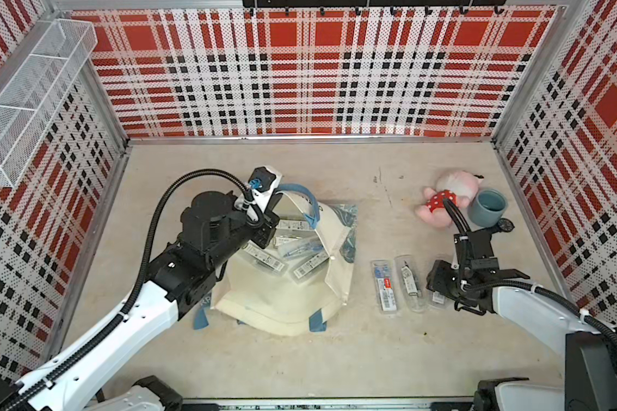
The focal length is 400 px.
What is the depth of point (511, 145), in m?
1.217
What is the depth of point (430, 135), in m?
1.274
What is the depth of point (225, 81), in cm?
112.7
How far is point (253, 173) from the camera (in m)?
0.618
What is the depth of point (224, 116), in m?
1.234
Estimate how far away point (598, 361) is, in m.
0.433
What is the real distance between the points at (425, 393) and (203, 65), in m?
0.944
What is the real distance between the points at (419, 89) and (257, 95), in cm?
47.6
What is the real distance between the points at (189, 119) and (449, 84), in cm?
77.9
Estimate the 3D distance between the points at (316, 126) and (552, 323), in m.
0.882
